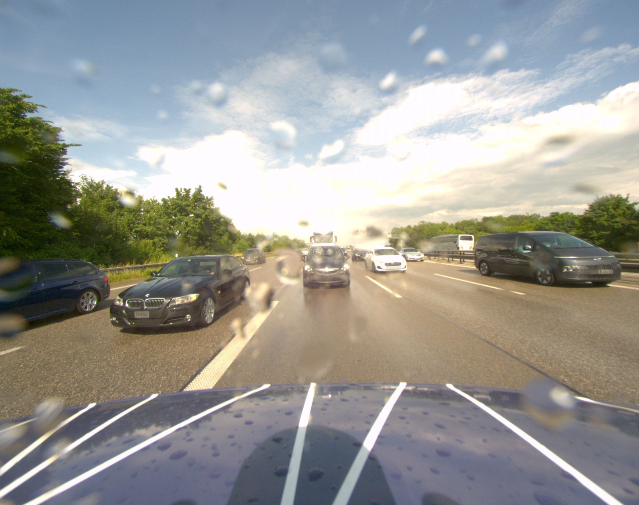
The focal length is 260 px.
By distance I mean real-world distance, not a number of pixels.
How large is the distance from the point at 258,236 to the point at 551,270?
63.8 m

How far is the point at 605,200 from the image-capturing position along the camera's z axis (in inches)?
1363

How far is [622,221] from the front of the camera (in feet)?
100

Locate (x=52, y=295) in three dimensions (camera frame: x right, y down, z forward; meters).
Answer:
(-5.84, 0.94, 5.65)

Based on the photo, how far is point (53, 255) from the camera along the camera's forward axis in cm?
1320

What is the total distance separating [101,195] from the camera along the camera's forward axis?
2417 centimetres

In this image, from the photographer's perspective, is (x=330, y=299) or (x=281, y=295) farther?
(x=281, y=295)

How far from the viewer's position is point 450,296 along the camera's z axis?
27.4ft

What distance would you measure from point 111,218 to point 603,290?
25.8 metres

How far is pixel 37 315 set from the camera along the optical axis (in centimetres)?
537

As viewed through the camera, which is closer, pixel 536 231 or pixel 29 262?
pixel 29 262

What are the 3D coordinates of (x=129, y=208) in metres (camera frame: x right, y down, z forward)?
(-17.28, -3.97, 23.62)

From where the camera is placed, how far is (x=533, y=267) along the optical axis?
9.75 m

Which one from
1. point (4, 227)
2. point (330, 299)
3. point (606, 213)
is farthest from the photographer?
point (606, 213)

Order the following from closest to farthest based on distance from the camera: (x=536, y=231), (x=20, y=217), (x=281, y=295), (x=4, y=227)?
(x=281, y=295), (x=4, y=227), (x=20, y=217), (x=536, y=231)

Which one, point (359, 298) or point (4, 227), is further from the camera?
point (4, 227)

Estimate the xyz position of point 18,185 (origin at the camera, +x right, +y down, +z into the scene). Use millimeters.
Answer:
(-13488, -2988, 11523)

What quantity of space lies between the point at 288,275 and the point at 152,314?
10.8 meters

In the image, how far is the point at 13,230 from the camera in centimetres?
1180

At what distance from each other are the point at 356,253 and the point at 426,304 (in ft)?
66.2

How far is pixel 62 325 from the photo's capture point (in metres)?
6.03

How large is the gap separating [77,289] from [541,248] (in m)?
15.8

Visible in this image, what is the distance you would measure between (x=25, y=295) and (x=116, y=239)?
15144 millimetres
